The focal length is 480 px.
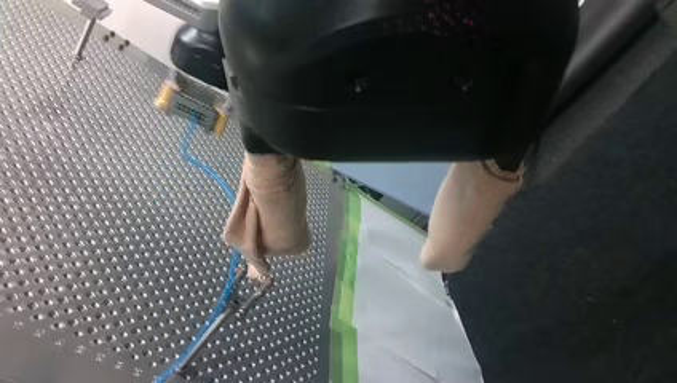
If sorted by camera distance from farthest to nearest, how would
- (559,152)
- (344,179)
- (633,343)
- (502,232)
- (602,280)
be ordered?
(559,152) > (344,179) > (502,232) > (602,280) > (633,343)

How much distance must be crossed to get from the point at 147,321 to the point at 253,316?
0.466 ft

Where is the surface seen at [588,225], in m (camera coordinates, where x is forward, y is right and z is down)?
(0.901, 0.452, 0.035)

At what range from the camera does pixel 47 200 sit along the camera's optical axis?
0.577m

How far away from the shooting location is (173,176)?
0.748m

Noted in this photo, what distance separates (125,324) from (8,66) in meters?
0.447

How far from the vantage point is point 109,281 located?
55.0 cm

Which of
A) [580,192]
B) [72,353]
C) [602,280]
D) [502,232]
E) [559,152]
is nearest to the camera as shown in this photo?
[72,353]

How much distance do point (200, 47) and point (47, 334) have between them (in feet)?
1.023

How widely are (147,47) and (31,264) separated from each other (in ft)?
2.057

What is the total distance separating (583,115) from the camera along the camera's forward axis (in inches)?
52.04

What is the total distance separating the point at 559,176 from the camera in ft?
3.219

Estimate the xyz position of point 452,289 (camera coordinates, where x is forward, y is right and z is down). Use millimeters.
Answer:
(1100, 246, 188)

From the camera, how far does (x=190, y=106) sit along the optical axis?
1.467 ft

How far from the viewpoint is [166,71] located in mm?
968

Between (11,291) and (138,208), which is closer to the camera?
(11,291)

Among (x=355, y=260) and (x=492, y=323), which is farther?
(x=492, y=323)

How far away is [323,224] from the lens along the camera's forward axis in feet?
3.007

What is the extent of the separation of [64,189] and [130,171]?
0.105 m

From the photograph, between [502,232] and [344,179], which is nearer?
[502,232]

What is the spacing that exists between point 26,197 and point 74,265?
0.105 meters

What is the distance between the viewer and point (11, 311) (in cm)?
46.1

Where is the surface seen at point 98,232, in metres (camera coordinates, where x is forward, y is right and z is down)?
(0.591, -0.298, 0.031)
